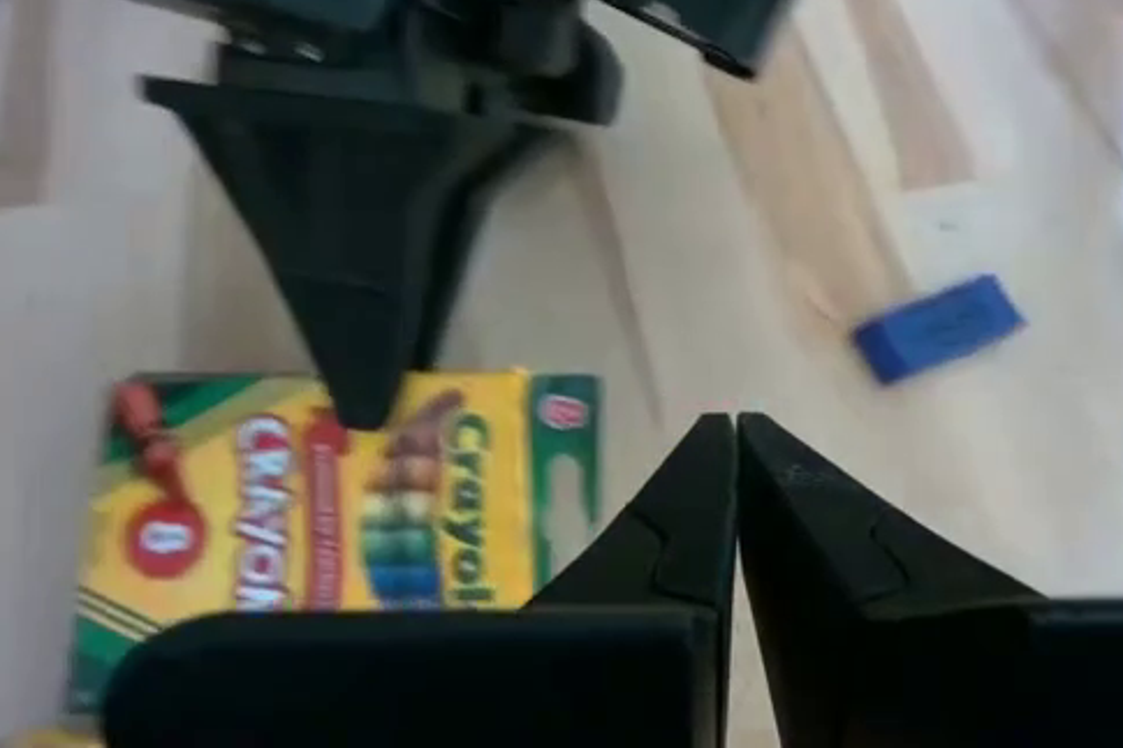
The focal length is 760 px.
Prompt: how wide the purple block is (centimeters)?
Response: 2.0

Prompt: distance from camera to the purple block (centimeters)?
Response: 22.5

